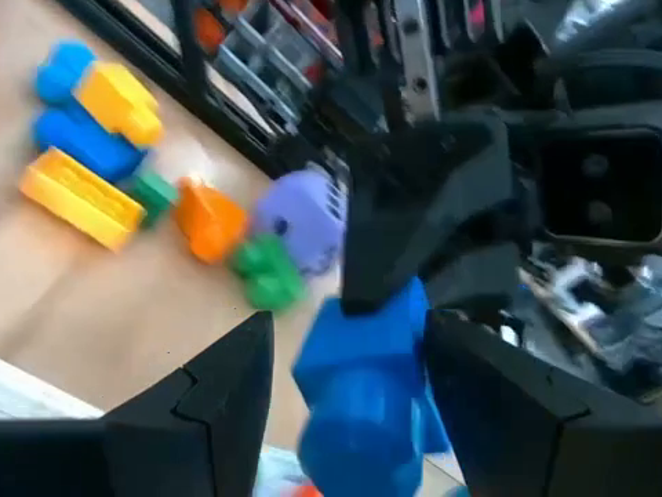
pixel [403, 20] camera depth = 15.9 centimeters
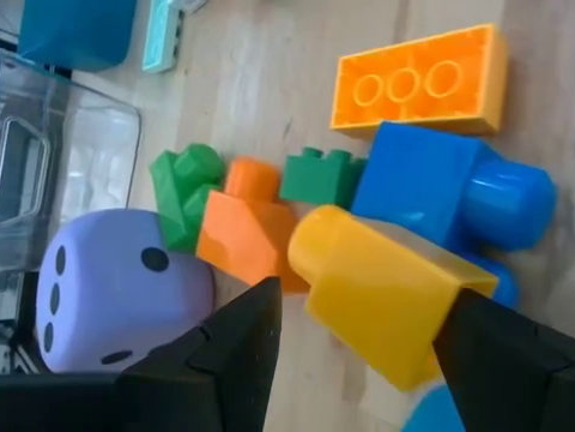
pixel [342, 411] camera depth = 18.9 centimeters
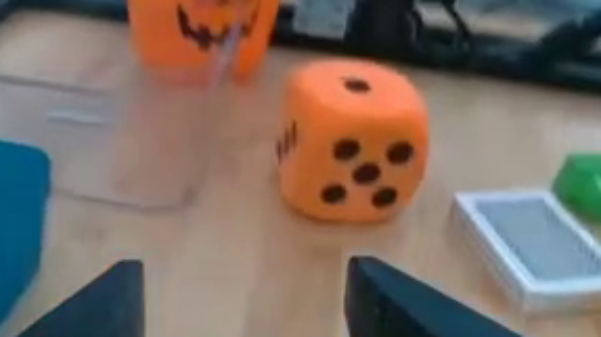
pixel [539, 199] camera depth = 47.0 centimeters
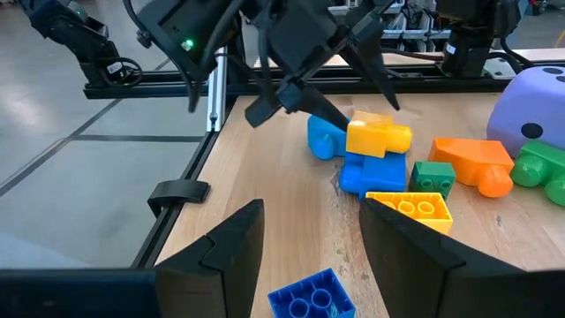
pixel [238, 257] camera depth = 6.8 centimeters
